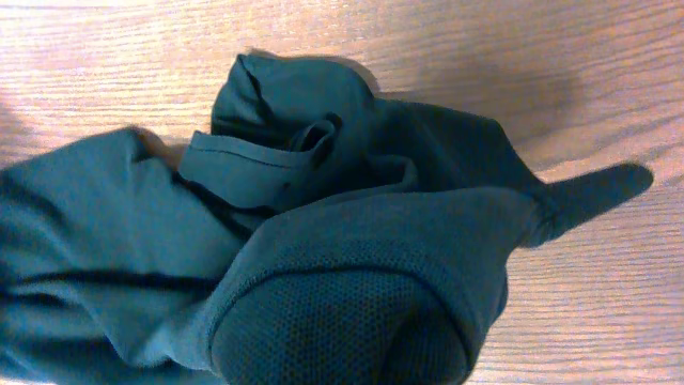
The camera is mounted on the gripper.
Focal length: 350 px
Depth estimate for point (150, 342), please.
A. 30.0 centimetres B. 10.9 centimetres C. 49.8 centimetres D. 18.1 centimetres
A. 30.0 centimetres
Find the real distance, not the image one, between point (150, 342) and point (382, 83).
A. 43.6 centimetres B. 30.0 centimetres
B. 30.0 centimetres
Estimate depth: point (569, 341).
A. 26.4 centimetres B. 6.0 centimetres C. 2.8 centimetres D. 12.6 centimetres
A. 26.4 centimetres
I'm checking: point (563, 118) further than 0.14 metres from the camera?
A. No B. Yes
B. Yes
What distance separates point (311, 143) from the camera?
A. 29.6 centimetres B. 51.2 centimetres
A. 29.6 centimetres
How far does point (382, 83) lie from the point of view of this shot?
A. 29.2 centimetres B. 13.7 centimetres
A. 29.2 centimetres
